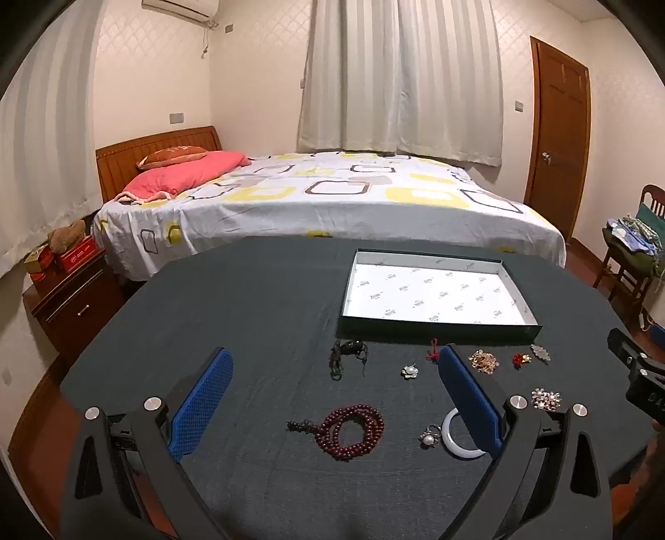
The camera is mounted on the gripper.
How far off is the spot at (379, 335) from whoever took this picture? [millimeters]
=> Somewhere near 361 millimeters.
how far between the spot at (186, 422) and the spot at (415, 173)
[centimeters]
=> approx 132.5 centimeters
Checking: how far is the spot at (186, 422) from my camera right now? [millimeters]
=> 63 millimeters or so.
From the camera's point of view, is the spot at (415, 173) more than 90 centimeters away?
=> yep
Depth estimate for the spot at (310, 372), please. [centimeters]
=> Its depth is about 31.4 centimeters.
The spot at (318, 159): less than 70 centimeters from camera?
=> nope
